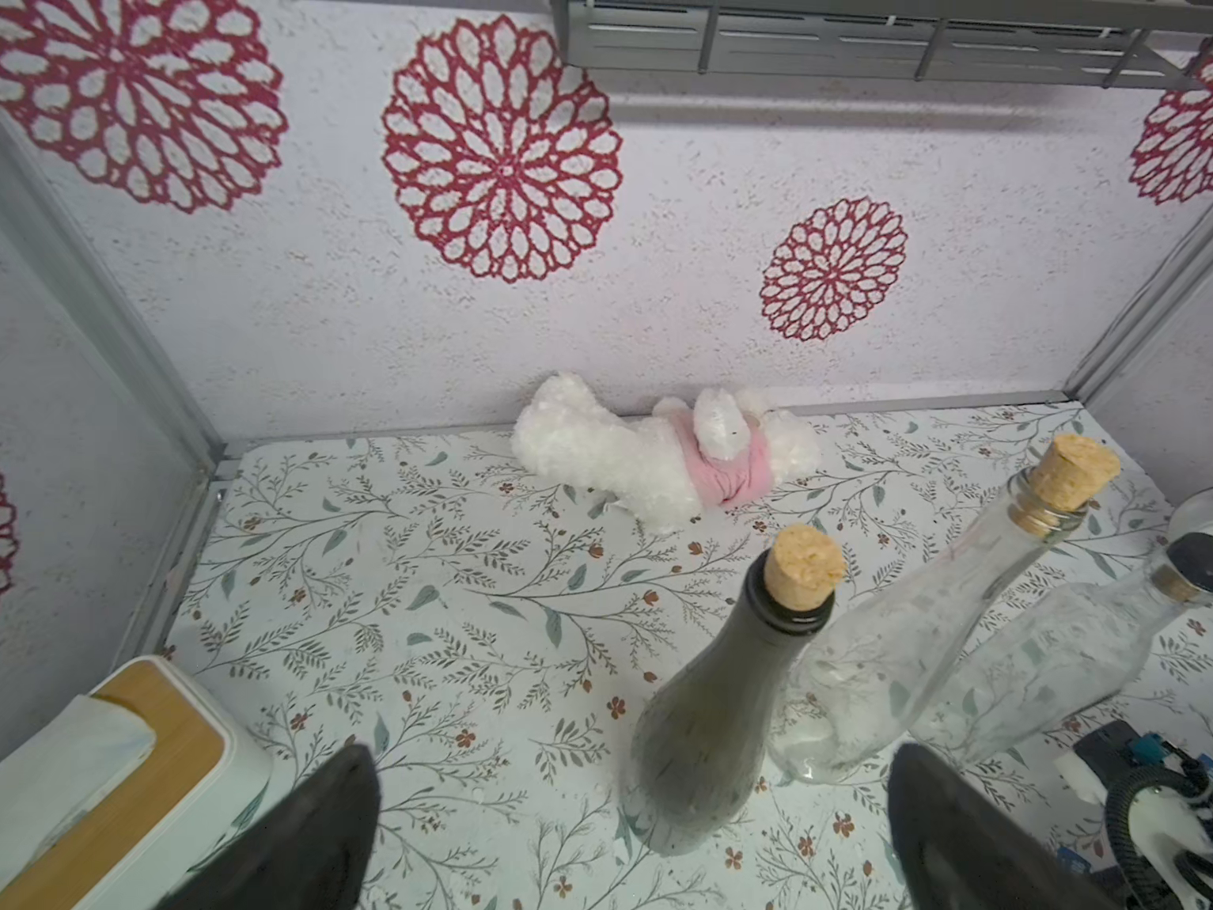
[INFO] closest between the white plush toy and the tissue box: tissue box
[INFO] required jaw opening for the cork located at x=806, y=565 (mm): 22
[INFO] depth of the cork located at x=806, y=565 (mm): 161
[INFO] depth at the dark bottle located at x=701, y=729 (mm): 252
